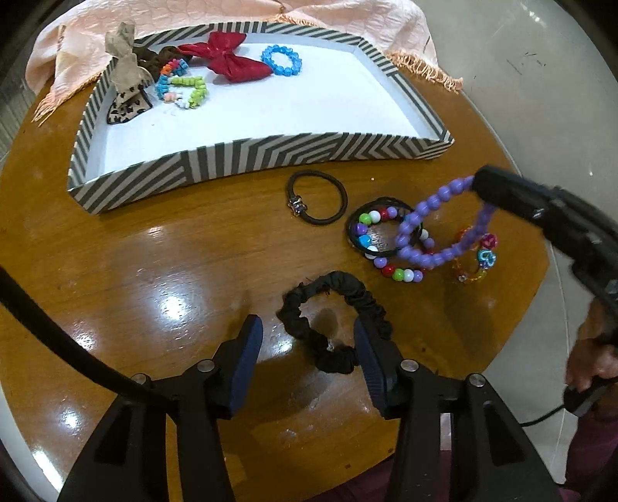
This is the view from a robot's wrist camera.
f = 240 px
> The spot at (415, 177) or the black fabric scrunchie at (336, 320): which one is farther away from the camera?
The spot at (415, 177) sits farther back.
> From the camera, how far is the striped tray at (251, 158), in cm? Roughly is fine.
Roughly 14 cm from the viewpoint.
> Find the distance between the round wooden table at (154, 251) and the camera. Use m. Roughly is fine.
Looks like 0.12 m.
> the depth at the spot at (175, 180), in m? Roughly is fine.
Estimated at 0.12 m.
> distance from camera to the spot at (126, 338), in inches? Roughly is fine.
The depth is 4 in.
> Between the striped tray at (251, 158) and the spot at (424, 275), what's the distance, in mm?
approx 156 mm
